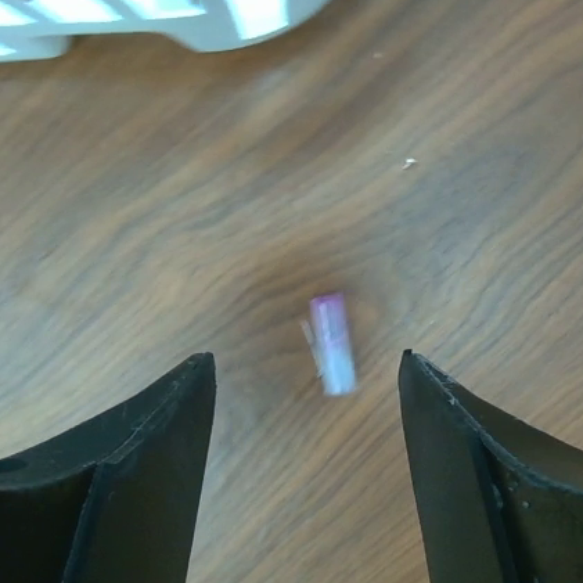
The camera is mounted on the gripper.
Do I correct left or right to get aligned with the white basket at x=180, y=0?
left
What is the remaining forward travel for the fingers to reach the white basket? In cm, please. Just the number.
7
